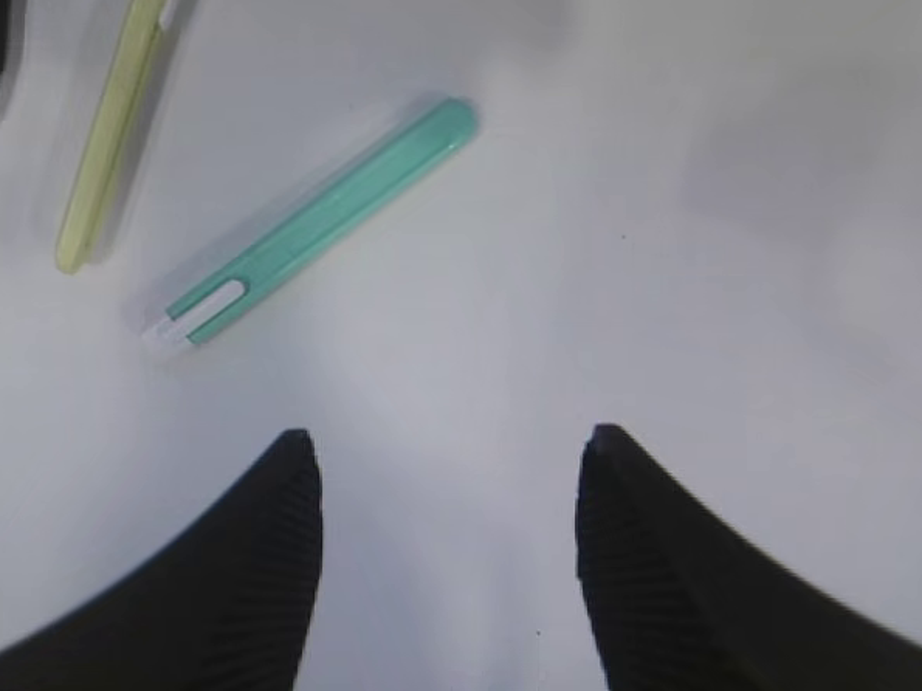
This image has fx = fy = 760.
The yellow pen near (115, 109) — how far ahead of the fingertips along the approach axis?

134 millimeters

is the yellow pen near (115, 109) left of the jaws
(Y/N)

Y

How far left/right must the TCP travel to sit in line with the teal knife near (318, 223)?

38 millimeters to the left

Along the approach direction, how far must the gripper still advance to reach the teal knife near (318, 223)?

134 millimeters

